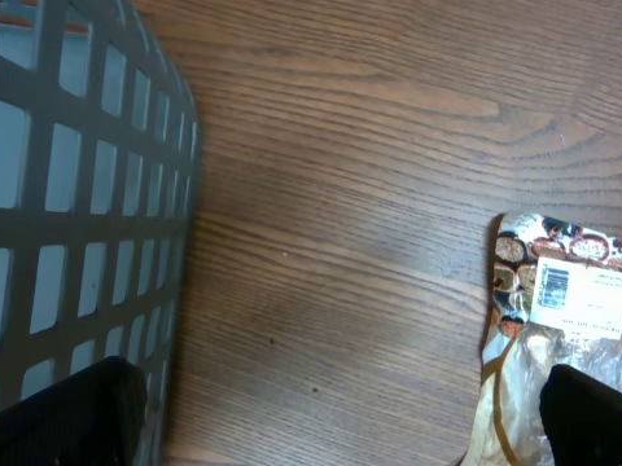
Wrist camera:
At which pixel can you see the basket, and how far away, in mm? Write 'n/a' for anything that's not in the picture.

<53, 194>, 139 mm

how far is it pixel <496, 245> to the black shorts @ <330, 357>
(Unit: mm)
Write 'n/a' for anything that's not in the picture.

n/a

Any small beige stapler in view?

No.

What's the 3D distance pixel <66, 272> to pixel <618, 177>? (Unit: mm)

319 mm.

